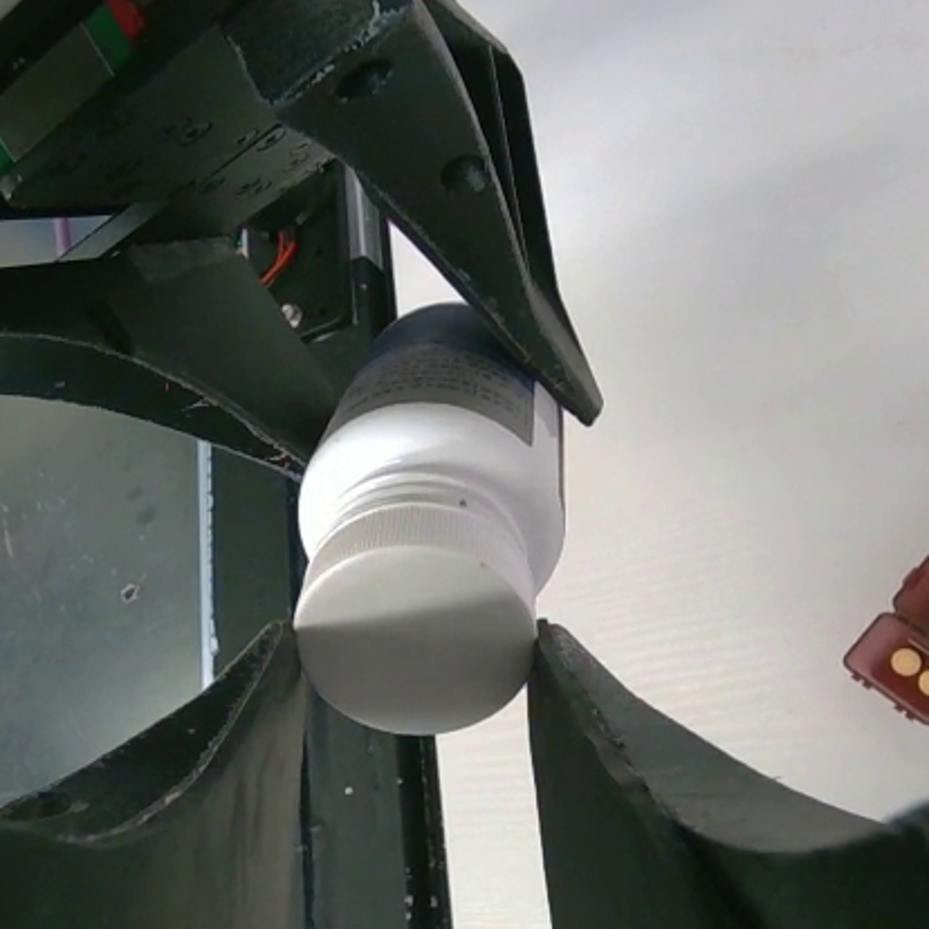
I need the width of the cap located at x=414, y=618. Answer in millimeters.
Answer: approximately 38 millimeters
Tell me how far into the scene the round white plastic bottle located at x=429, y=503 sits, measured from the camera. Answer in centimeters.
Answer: approximately 14.0 centimeters
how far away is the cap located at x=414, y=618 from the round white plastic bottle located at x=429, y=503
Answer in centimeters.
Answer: approximately 1.8 centimeters
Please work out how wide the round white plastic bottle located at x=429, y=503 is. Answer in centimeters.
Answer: approximately 4.8 centimeters
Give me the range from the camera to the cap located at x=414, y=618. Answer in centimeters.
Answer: approximately 13.7 centimeters
